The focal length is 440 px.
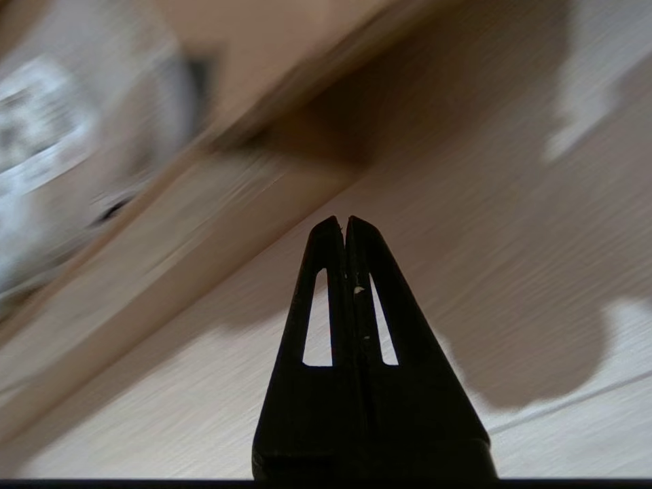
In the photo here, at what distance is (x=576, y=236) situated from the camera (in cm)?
16.4

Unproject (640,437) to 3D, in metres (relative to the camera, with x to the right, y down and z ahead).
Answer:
(0.116, 0.071, 0.164)

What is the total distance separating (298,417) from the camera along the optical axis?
7.5 cm

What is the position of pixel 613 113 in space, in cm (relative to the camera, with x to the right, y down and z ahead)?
(10.0, -4.6, 15.6)

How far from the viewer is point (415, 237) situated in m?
0.19

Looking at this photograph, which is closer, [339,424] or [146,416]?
[339,424]

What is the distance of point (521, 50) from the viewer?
0.546 ft

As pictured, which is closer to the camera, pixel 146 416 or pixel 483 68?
pixel 483 68

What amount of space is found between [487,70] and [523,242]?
0.223 ft

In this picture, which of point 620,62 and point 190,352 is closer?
point 620,62

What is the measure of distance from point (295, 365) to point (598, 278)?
5.20 inches

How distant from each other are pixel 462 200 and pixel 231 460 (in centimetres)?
17.7

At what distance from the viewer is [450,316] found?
186 mm

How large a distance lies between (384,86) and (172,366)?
18.2 cm

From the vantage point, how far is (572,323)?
168 mm

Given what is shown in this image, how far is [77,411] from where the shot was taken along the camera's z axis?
274 millimetres

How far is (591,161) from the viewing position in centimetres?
16.0

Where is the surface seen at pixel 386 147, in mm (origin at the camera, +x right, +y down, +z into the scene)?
(26, -42, 191)

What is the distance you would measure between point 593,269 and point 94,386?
27.5cm

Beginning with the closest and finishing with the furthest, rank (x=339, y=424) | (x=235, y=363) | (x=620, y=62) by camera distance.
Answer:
(x=339, y=424)
(x=620, y=62)
(x=235, y=363)

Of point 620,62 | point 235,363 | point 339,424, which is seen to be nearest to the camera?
point 339,424

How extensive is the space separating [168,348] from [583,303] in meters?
0.20

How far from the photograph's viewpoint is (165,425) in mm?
246
